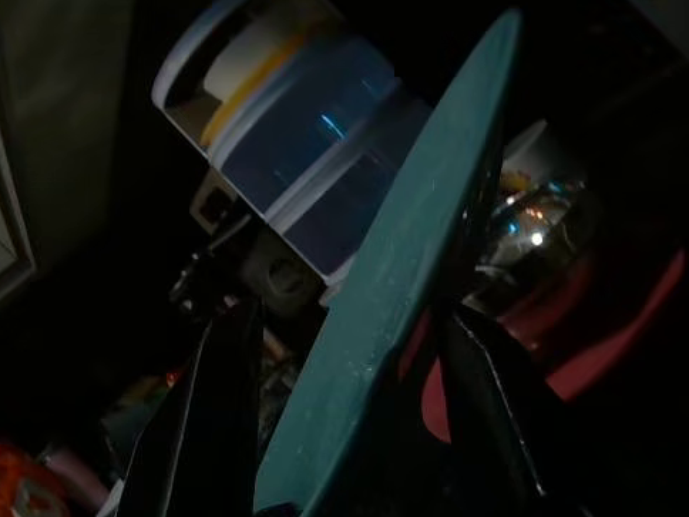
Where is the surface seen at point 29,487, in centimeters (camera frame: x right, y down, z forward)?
(-71.3, 51.9, 126.2)

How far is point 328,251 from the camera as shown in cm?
65.5

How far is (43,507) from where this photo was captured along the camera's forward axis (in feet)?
4.123

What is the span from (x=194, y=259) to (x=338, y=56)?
1.317 feet

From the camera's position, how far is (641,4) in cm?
36.7

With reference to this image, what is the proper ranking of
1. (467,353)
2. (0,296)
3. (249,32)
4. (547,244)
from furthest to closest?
1. (0,296)
2. (249,32)
3. (547,244)
4. (467,353)

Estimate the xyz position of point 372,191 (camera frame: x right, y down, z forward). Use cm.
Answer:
(2.9, -7.2, 60.7)

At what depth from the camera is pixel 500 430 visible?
81mm

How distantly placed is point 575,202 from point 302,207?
0.319m

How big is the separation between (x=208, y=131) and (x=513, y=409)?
601mm

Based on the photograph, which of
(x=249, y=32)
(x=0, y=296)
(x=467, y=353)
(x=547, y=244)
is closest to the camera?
(x=467, y=353)

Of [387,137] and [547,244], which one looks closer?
[547,244]

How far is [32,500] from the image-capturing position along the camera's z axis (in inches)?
49.00

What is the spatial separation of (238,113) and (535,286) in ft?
1.230

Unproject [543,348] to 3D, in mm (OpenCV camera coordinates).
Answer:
(127, 57, 378)

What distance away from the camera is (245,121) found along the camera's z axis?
1.981 ft

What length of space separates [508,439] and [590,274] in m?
0.308

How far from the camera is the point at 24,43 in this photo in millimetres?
702

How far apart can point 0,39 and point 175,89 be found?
9.74 inches

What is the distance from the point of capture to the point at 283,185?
0.655m

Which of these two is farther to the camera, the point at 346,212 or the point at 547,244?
the point at 346,212

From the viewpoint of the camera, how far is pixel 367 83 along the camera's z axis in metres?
0.626

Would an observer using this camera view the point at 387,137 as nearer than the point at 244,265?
Yes
